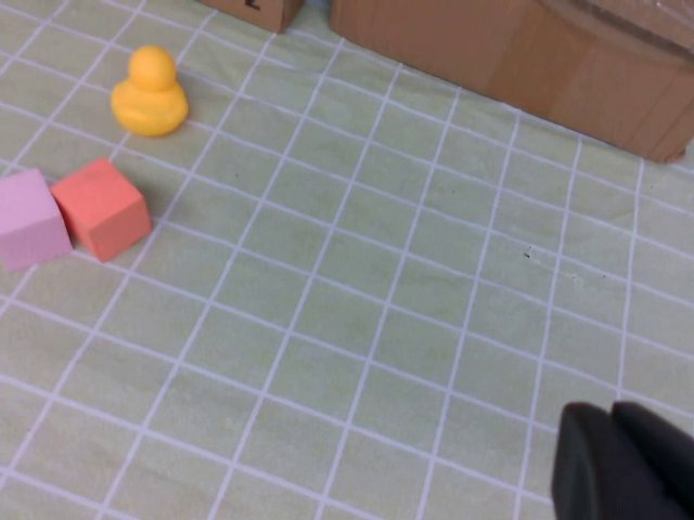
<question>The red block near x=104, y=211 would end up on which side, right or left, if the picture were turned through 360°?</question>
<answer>left</answer>
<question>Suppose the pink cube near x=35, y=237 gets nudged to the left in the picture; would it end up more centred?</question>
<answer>no</answer>
